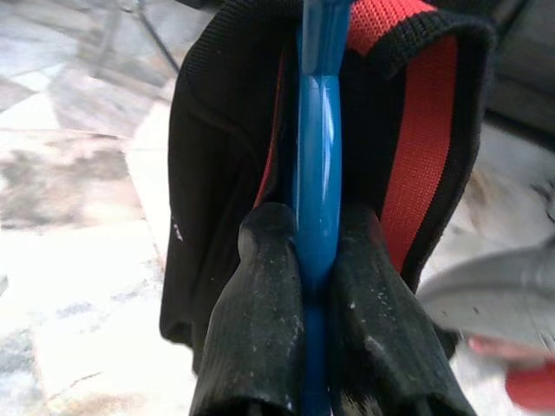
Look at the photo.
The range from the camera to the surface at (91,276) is 77.2 centimetres.
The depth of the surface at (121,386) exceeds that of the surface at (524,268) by 36.5 centimetres.
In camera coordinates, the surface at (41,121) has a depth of 97.2 centimetres.
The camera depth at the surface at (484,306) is 34.8 centimetres.
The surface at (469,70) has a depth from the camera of 7.3 centimetres.
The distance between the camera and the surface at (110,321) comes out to 73.4 centimetres.
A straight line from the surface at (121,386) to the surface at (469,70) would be 80.2 centimetres long.
